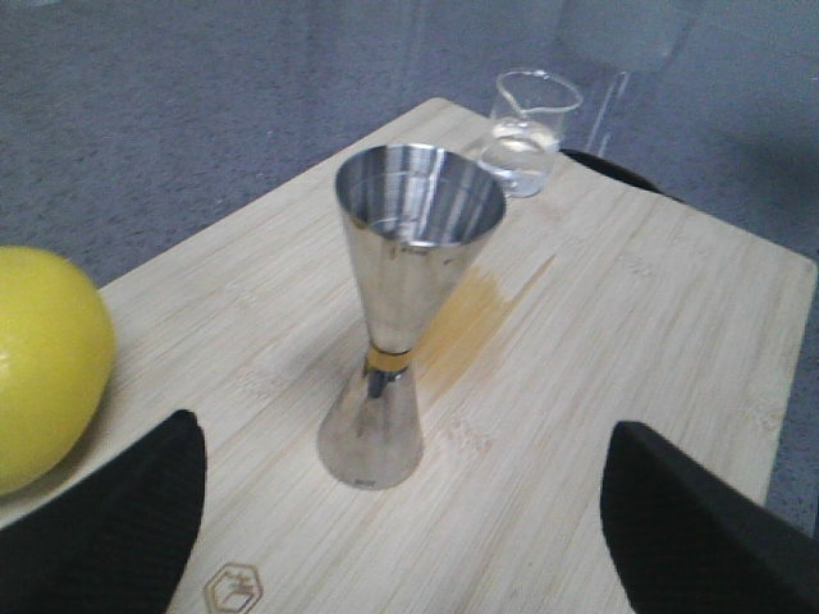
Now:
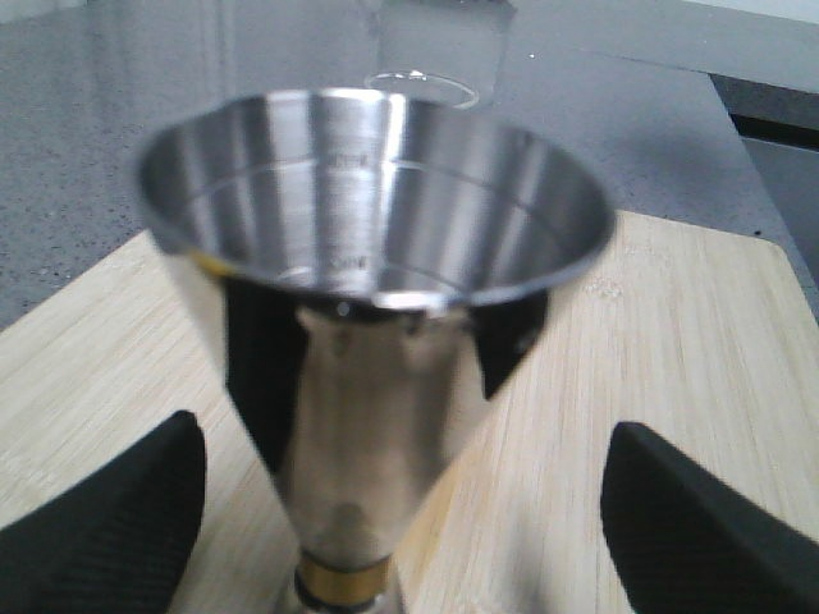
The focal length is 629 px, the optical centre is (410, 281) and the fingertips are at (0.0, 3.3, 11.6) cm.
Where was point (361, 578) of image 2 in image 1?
[392, 359]
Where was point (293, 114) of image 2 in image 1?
[396, 153]
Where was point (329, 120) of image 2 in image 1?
[410, 157]
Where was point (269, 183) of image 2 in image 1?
[382, 181]
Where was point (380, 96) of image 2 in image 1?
[433, 148]
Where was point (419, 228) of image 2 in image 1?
[440, 207]
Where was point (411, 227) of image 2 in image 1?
[437, 206]
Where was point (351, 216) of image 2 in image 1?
[414, 198]
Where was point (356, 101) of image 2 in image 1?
[423, 149]
